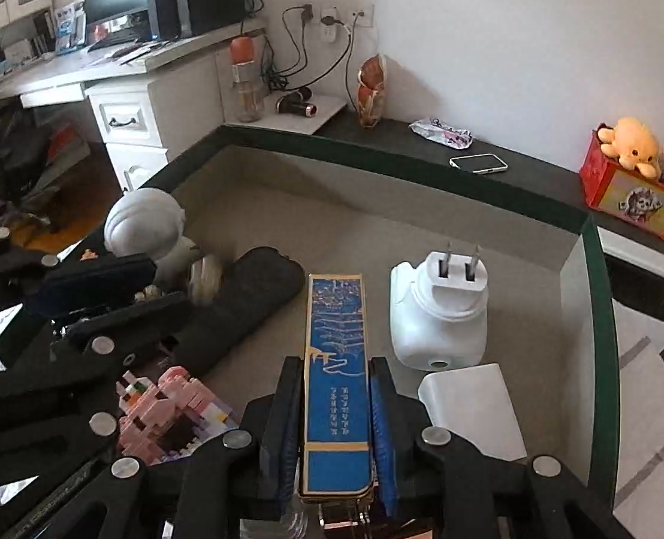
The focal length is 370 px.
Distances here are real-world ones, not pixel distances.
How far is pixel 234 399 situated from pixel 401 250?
14.3 cm

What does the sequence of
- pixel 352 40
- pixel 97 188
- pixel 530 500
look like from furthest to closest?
pixel 97 188 > pixel 352 40 > pixel 530 500

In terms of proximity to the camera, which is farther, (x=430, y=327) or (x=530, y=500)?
(x=430, y=327)

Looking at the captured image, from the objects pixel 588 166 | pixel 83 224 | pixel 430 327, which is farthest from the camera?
pixel 83 224

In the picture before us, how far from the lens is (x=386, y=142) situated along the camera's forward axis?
100.8 cm

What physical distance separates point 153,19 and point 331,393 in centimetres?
116.1

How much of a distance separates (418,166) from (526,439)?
177 millimetres

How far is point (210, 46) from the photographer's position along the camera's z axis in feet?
2.891

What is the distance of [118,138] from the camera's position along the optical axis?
903 mm

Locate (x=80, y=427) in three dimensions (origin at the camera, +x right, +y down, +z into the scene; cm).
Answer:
(-6.2, 3.9, 7.0)

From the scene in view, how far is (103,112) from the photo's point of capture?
2.791ft

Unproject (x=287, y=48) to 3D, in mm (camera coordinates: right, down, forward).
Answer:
(-149, -743, 1076)

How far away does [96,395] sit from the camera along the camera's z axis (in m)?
0.080

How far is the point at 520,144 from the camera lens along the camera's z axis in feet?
3.308

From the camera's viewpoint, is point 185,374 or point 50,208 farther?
point 50,208

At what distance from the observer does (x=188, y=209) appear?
0.256 m

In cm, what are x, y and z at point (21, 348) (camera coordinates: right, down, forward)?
(-16.4, 4.1, 14.1)

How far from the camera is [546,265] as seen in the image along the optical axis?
233 millimetres

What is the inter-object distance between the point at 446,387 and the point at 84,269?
0.511ft

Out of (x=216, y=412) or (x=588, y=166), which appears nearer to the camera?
(x=216, y=412)

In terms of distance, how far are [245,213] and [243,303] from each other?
95 millimetres

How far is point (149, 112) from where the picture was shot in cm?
79.6
